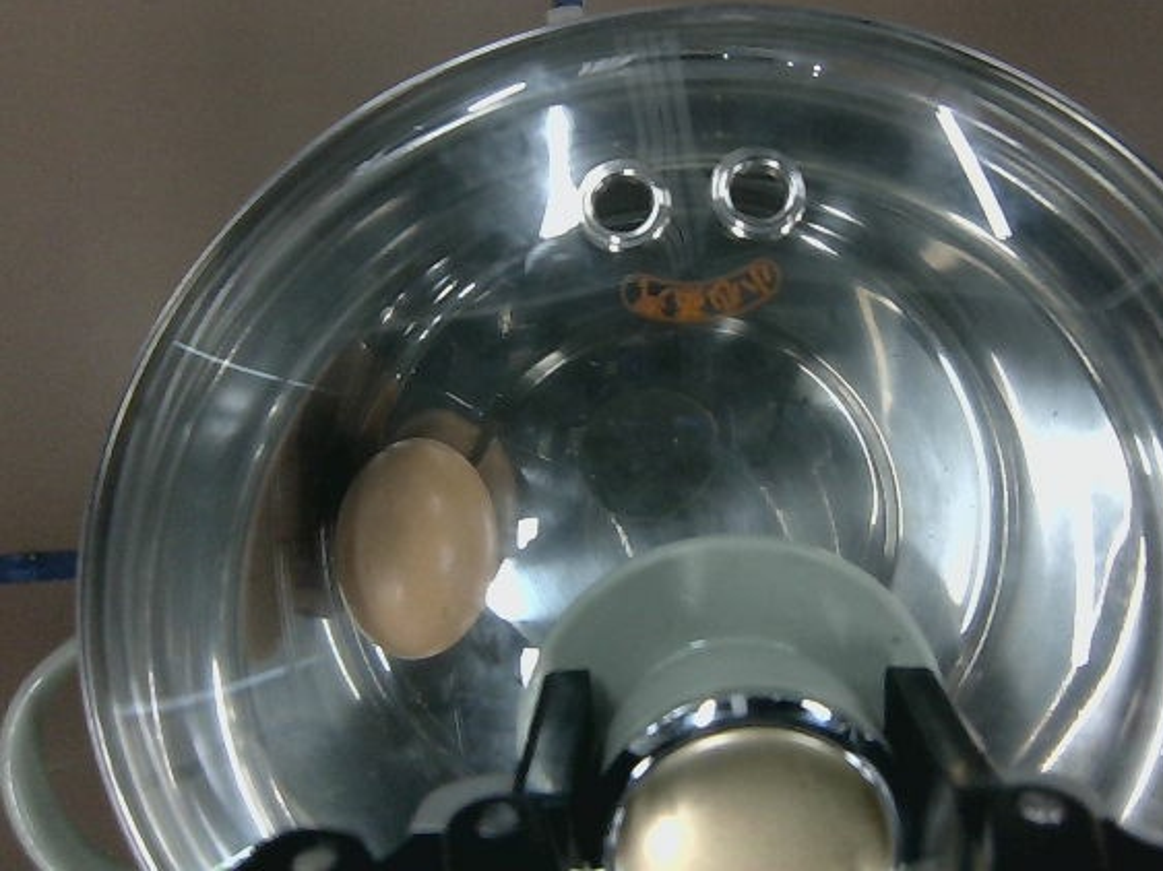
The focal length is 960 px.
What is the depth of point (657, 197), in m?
0.225
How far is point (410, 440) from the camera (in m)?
0.257
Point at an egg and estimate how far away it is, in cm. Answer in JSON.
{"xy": [416, 525], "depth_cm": 25.0}
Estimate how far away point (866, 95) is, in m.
0.195
